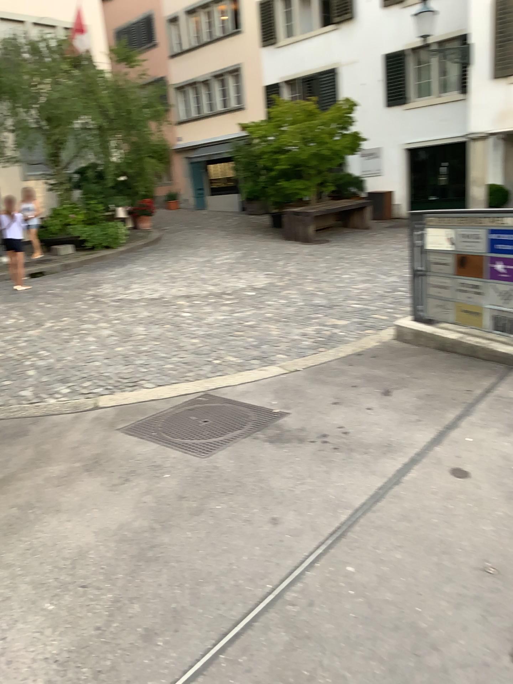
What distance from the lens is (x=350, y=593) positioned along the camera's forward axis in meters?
2.02

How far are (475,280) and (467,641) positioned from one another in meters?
3.25

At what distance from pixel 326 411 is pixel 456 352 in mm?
1577

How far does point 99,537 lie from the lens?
2488 mm

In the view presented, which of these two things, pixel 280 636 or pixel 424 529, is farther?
pixel 424 529

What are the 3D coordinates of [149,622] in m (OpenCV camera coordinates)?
(-0.37, 0.97, 1.95)

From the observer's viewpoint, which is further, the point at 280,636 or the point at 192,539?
the point at 192,539

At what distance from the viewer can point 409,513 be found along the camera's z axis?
8.11 feet

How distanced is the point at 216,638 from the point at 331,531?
71cm

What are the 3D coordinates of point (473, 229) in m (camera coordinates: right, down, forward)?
(1.70, -0.87, 4.48)

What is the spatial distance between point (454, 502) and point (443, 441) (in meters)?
0.65

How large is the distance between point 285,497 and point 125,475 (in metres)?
0.92

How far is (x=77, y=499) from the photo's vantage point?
2.84 metres

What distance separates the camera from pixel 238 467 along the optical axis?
3062 millimetres

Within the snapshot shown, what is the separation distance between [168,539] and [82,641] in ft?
1.93

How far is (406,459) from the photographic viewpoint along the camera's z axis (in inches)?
117

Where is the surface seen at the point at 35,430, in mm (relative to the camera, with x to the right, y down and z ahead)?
(-1502, 608, 3834)

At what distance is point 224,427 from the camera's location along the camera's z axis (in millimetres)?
3670

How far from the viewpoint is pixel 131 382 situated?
477 cm

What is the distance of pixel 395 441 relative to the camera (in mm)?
3203
